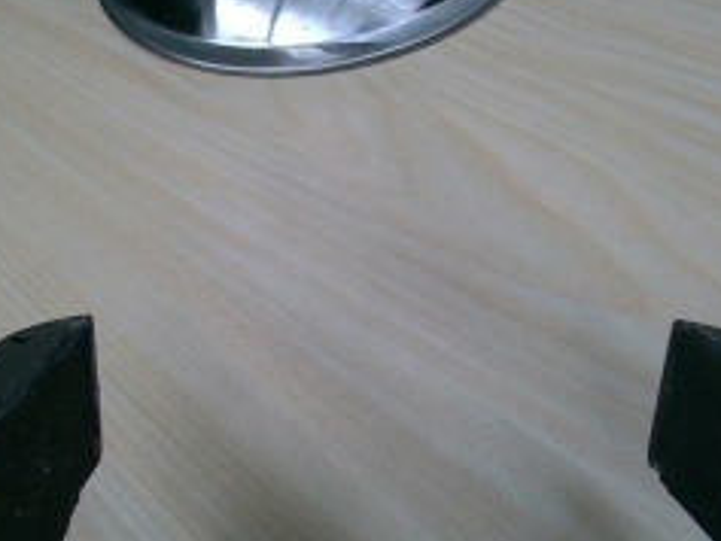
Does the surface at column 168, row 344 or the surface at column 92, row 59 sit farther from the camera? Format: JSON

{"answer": "surface at column 92, row 59"}

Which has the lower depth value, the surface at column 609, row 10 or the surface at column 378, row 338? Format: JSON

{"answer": "surface at column 378, row 338"}

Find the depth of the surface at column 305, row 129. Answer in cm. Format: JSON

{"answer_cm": 17.5}

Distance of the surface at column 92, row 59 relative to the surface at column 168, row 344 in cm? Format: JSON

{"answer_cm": 10.8}

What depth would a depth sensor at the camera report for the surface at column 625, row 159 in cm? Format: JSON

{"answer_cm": 16.2}

